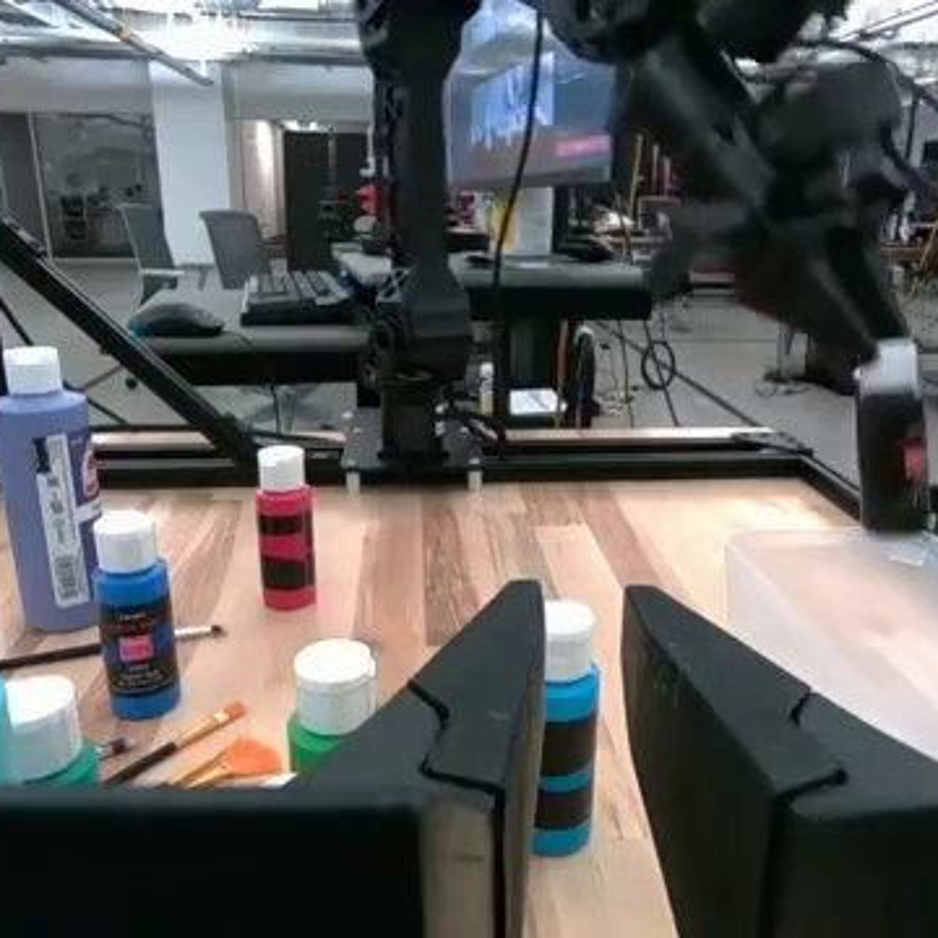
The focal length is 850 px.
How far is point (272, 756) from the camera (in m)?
0.394
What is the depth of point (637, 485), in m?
0.785
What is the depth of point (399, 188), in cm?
68.9
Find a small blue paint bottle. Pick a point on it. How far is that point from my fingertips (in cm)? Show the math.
Where the fingertips would meet: at (586, 617), depth ≈ 10.9 cm
Small blue paint bottle: at (571, 673), depth ≈ 31.7 cm
Forward = object depth - fingertip depth = 31.7 - 10.9 = 20.8 cm
Right of the fingertips ≈ 1.5 cm
Down from the fingertips ≈ 5.6 cm
Straight-line distance = √(forward² + right² + down²) = √(20.8² + 1.5² + 5.6²) = 21.6 cm
